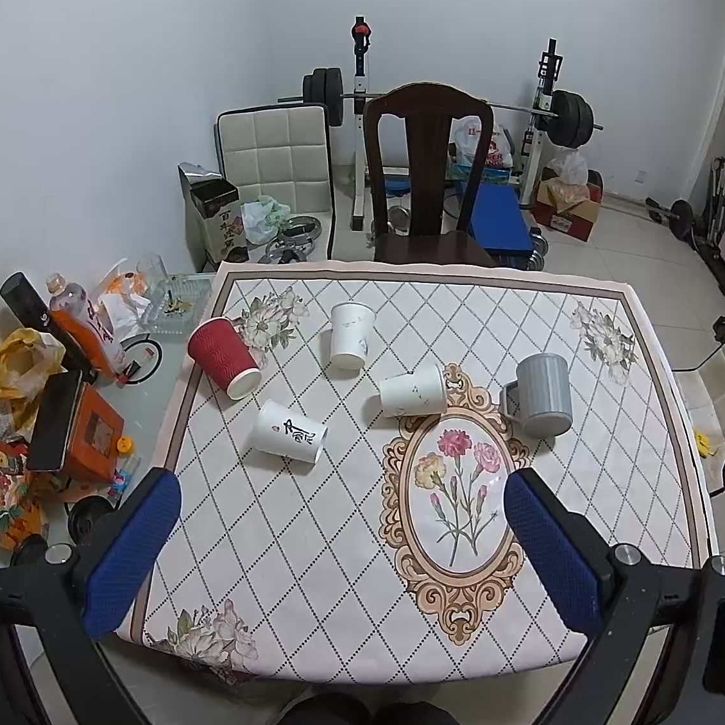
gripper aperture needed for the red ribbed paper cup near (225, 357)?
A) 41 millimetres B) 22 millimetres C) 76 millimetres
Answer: C
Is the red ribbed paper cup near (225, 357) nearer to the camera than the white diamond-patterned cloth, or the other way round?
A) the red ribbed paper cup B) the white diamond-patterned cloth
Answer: B
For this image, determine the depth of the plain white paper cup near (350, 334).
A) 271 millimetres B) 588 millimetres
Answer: B
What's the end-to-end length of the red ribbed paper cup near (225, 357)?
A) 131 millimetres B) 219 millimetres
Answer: A
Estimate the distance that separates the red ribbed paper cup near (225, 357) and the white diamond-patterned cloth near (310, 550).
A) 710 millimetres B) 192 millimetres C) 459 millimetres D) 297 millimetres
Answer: D
